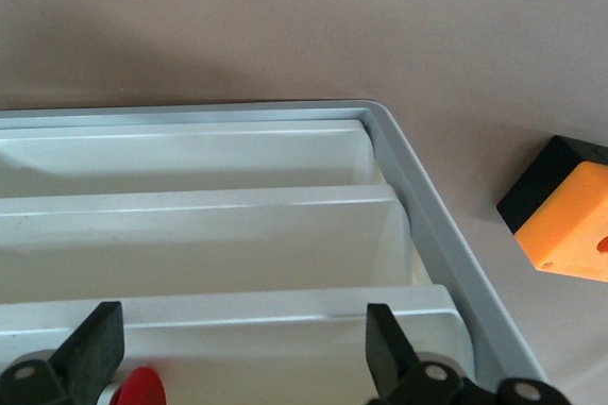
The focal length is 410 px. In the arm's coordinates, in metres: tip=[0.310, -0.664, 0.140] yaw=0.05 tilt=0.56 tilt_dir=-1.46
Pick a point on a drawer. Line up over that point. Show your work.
Drawer: at (279, 306)
Where the gripper would land: (245, 325)
Error right in the image ≈ 0.014 m
Error up in the image ≈ 0.012 m
Image right, in the arm's axes = (cos(yaw), sin(yaw)) = (cos(0.05), sin(0.05)) = (0.999, 0.050)
Image up, in the arm's axes = (-sin(yaw), cos(yaw)) = (-0.050, 0.999)
Move = error right * image right + error up * image up = 0.014 * (0.999, 0.050) + 0.012 * (-0.050, 0.999) = (0.013, 0.013) m
Target = tip + move = (0.310, -0.664) + (0.013, 0.013) = (0.323, -0.651) m
Length of the move = sqrt(0.013^2 + 0.013^2) = 0.018 m
Lined up before moving (within 0.02 m)? 0.018 < 0.02, so yes
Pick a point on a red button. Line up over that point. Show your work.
Red button: at (137, 398)
Where the gripper would land: (245, 325)
Error right in the image ≈ -0.043 m
Error up in the image ≈ -0.022 m
Image right, in the arm's axes = (cos(yaw), sin(yaw)) = (cos(0.05), sin(0.05)) = (0.999, 0.050)
Image up, in the arm's axes = (-sin(yaw), cos(yaw)) = (-0.050, 0.999)
Move = error right * image right + error up * image up = -0.043 * (0.999, 0.050) + (-0.022) * (-0.050, 0.999) = (-0.042, -0.024) m
Target = tip + move = (0.310, -0.664) + (-0.042, -0.024) = (0.268, -0.688) m
Length of the move = sqrt((-0.042)^2 + (-0.024)^2) = 0.048 m
Lined up before moving (within 0.02 m)? 0.048 >= 0.02, so no
